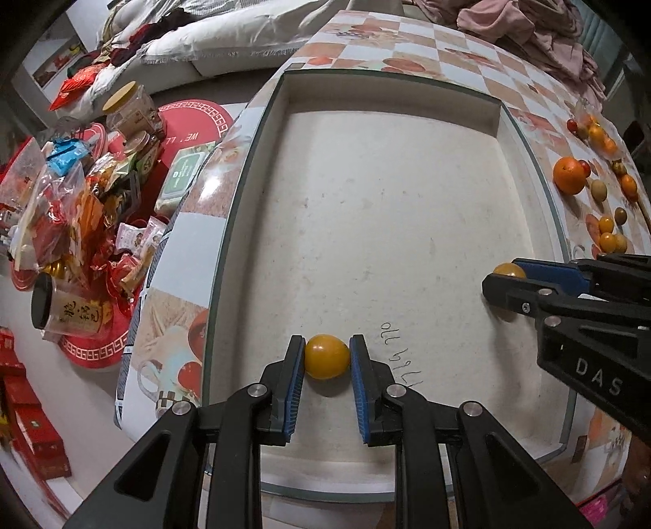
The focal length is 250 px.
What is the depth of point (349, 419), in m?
0.119
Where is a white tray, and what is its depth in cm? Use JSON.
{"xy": [383, 191], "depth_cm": 15.8}
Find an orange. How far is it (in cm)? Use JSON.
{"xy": [326, 353], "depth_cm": 11.1}
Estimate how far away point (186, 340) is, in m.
0.139
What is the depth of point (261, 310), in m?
0.139
